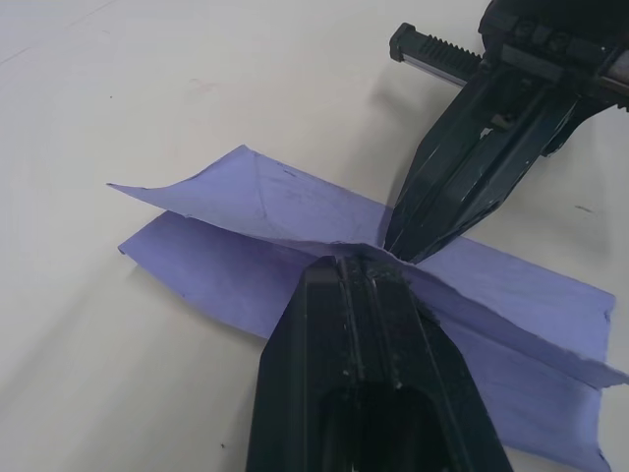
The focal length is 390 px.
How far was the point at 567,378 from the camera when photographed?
0.317 ft

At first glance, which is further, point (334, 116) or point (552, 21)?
point (334, 116)

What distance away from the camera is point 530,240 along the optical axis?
13.0 centimetres

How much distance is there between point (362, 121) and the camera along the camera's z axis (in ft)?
0.52

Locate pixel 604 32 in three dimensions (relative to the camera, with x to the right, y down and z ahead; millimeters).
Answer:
(80, -56, 105)

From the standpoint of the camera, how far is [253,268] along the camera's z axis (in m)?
0.11

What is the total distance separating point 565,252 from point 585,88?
0.05 m

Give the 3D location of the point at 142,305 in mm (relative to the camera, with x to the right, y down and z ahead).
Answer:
(-47, 19, 104)

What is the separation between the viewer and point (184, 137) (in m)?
0.15

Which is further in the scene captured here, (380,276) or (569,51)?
(569,51)

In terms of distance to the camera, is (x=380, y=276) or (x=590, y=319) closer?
(x=380, y=276)

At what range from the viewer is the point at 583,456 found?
88 mm

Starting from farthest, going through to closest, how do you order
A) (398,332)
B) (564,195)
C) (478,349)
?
(564,195)
(478,349)
(398,332)

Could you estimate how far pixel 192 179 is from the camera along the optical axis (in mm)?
127

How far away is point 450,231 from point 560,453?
58 mm

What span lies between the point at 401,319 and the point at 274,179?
7.6cm

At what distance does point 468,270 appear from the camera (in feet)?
0.38

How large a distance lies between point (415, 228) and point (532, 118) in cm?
4.9

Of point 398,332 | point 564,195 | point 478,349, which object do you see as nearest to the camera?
point 398,332

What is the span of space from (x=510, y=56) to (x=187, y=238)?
114 mm

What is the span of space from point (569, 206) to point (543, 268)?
3.4 centimetres

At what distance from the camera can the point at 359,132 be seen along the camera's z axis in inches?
6.08

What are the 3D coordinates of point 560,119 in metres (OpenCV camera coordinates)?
(0.073, -0.034, 0.114)
